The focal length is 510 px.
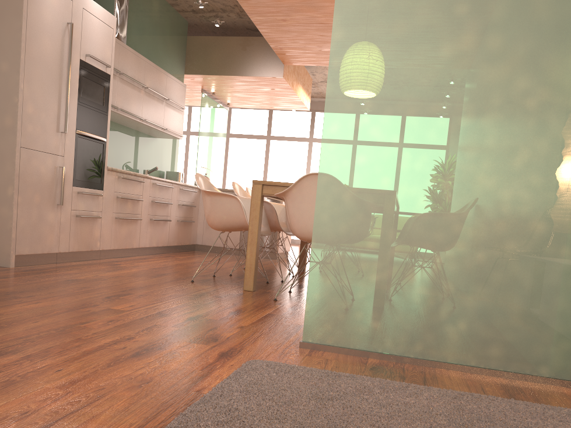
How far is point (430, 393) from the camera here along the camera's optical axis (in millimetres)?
1643

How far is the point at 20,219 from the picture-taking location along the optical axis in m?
3.90

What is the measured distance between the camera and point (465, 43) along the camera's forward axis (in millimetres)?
2084

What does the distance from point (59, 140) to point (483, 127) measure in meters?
3.46

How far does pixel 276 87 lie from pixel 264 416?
7513 mm

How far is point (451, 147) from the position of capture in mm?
2079

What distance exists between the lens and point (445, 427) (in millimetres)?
1360

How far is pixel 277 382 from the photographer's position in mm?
1616

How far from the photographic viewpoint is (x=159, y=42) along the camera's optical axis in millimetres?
7287

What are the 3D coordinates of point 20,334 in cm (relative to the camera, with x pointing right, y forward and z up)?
(-104, 198, -47)

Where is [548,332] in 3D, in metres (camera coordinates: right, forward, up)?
(1.02, 1.97, -0.46)

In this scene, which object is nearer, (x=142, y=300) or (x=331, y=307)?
(x=331, y=307)

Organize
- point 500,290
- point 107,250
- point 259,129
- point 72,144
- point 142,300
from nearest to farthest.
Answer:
1. point 500,290
2. point 142,300
3. point 72,144
4. point 107,250
5. point 259,129

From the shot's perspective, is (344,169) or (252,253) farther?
(252,253)

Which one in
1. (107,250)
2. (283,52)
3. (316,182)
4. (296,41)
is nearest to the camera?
(316,182)

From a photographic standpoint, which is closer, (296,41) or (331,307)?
(331,307)

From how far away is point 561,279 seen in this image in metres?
1.97

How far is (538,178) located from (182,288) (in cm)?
241

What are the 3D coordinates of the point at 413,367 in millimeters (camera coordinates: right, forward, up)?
(516, 2036, -618)

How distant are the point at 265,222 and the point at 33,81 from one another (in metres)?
2.07

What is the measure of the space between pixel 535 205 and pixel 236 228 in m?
2.41

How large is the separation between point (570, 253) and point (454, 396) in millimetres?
776

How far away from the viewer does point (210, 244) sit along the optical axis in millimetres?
7177
